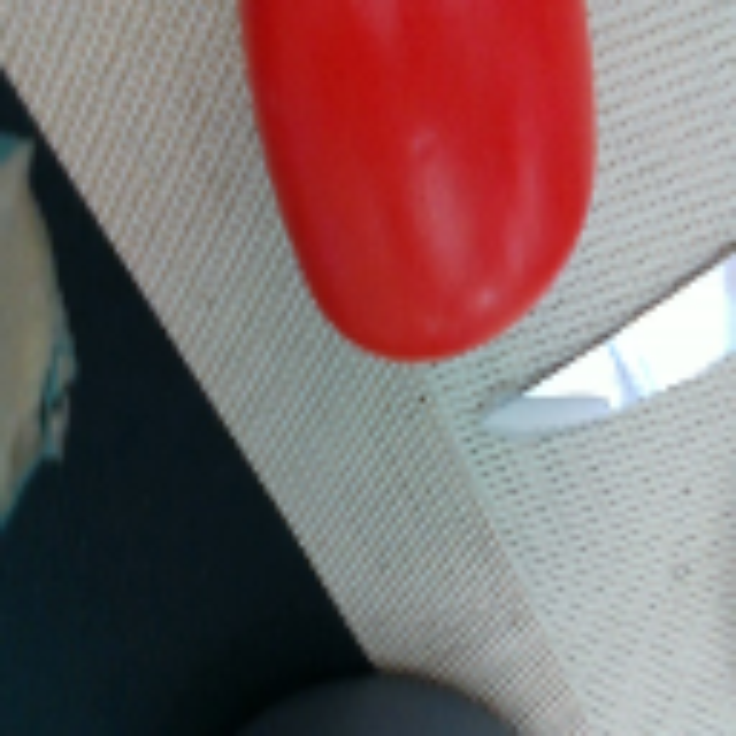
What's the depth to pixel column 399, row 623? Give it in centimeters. Roughly 16.9 cm
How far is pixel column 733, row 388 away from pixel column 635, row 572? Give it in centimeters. Roughly 4.0 cm
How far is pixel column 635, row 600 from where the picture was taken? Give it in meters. Roughly 0.169 m
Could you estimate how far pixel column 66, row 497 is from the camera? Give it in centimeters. Roughly 15.0 cm
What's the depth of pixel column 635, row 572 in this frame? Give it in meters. Roughly 0.165 m
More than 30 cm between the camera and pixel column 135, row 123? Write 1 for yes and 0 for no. 0
